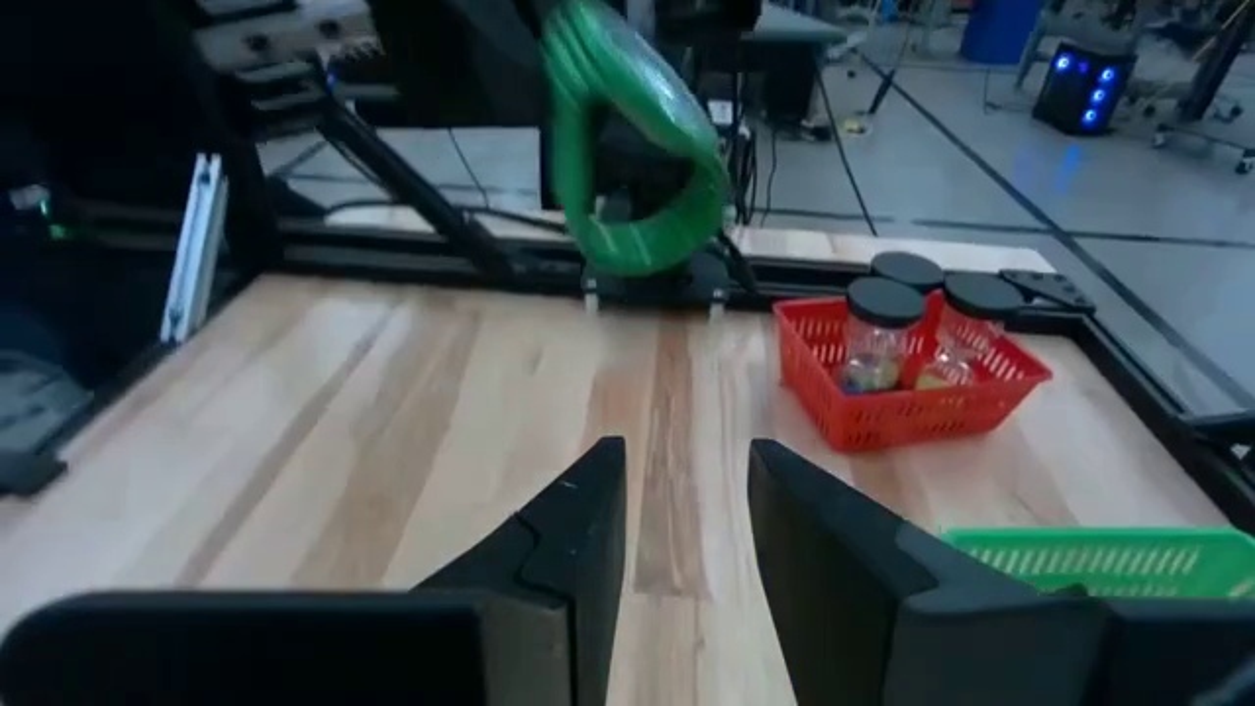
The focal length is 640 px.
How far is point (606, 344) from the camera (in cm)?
51.6
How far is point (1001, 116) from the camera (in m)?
4.445
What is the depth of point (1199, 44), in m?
4.167
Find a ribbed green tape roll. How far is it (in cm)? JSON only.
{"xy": [602, 65], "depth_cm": 13.8}
